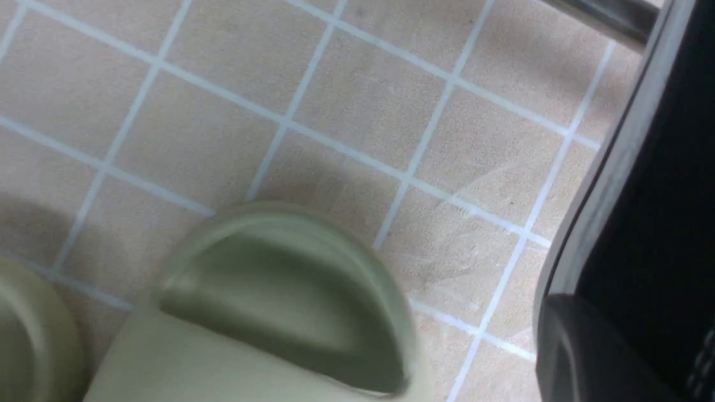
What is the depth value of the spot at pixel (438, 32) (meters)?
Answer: Roughly 0.207 meters from the viewpoint.
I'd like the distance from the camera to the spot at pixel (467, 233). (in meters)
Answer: That's 0.209 meters.
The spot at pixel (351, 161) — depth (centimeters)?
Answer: Looks like 20.4 centimeters.
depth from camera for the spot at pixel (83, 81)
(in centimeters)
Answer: The depth is 19.5 centimeters.
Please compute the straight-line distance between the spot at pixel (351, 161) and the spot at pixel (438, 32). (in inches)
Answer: About 2.2 inches.
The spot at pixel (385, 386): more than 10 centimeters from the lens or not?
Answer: Yes.
